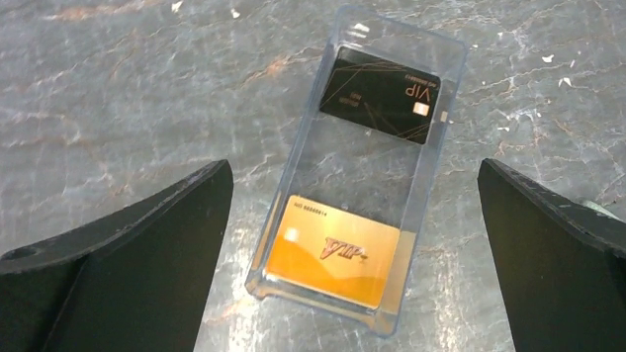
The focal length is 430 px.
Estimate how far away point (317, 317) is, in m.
0.304
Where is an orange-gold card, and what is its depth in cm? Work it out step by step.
Location: (331, 252)
Edges: (277, 234), (389, 270)
Size in pixels = √((389 − 277)² + (270 − 234)²) = 118 px
Physical size ≈ 8.5 cm
Distance from the camera = focal length × physical size / size in pixels = 430 × 8.5 / 118 = 31.0 cm
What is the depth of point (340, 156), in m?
0.333
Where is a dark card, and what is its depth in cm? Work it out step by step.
Location: (381, 94)
Edges: (330, 77), (432, 111)
Size in pixels = √((432 − 330)² + (111 − 77)²) = 108 px
Physical size ≈ 8.4 cm
Distance from the camera = focal length × physical size / size in pixels = 430 × 8.4 / 108 = 33.4 cm
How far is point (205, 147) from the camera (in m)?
0.324
